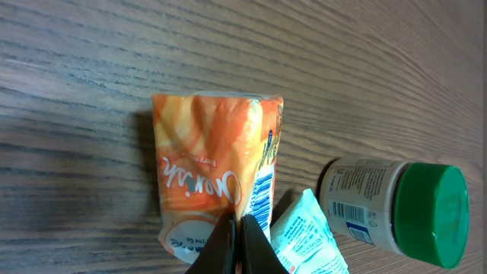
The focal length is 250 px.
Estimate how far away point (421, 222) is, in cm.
14.7
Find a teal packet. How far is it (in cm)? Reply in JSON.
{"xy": [303, 243], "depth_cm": 16.0}
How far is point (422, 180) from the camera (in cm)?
15.5
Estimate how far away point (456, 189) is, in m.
0.163
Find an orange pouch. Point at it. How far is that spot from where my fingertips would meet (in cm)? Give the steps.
Where the fingertips would meet: at (240, 226), depth ≈ 9.5 cm
Orange pouch: at (217, 128), depth ≈ 9.1 cm
Ahead = object depth − fingertip depth = 9.1 − 9.5 = -0.4 cm
Right of the fingertips ≈ -0.9 cm
Down from the fingertips ≈ -3.8 cm
Straight-line distance = √(ahead² + right² + down²) = √((-0.4)² + (-0.9)² + (-3.8)²) = 3.9 cm
